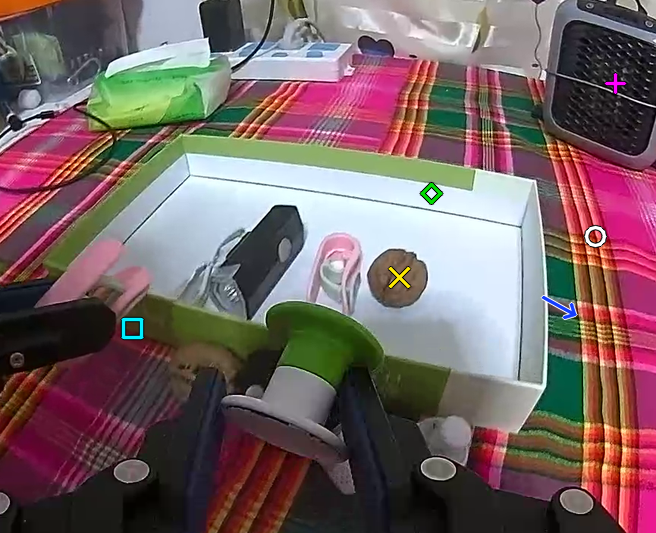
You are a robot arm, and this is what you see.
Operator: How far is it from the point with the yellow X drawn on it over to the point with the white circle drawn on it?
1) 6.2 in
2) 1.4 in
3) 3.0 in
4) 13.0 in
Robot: 1
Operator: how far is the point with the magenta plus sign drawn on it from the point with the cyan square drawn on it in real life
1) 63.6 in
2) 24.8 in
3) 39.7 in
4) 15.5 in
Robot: 4
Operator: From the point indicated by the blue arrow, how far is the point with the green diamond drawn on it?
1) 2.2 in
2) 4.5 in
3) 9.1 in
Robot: 2
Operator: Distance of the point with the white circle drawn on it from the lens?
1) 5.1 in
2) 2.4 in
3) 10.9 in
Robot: 3
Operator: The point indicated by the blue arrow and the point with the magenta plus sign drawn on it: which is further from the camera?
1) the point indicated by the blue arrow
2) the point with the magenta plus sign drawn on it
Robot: 2
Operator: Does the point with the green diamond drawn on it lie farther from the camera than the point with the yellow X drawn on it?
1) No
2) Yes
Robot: 2
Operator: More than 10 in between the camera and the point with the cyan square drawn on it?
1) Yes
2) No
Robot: 2
